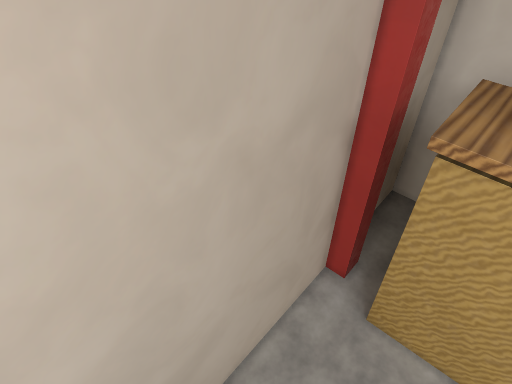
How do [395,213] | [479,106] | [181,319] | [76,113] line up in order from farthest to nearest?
1. [395,213]
2. [479,106]
3. [181,319]
4. [76,113]

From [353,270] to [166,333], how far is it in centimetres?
137.3

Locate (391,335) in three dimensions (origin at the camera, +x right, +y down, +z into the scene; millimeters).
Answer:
(691, 732, 1866)

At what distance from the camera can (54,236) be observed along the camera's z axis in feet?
2.073

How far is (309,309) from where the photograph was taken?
1.990m

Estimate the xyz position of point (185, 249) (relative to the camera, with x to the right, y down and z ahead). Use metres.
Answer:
(-0.185, 0.151, 0.960)

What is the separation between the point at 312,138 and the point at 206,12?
661mm

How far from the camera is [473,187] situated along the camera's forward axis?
1156 millimetres

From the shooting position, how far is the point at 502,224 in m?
1.157

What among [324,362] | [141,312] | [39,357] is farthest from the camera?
[324,362]

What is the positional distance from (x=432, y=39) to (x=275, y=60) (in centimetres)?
125.5

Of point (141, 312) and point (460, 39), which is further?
point (460, 39)

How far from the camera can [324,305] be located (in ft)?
6.583

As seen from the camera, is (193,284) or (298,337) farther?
(298,337)

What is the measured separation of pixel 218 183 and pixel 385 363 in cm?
140.7

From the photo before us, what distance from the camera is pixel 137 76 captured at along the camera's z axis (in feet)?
2.008

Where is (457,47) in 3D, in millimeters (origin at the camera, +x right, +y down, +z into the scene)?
(1046, -750, 1900)

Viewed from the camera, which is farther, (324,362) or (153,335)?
(324,362)

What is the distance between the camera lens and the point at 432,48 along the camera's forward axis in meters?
1.824

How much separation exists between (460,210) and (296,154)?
0.585 m

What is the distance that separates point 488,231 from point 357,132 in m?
0.600

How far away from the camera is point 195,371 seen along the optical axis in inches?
54.91

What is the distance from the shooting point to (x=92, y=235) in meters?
0.696
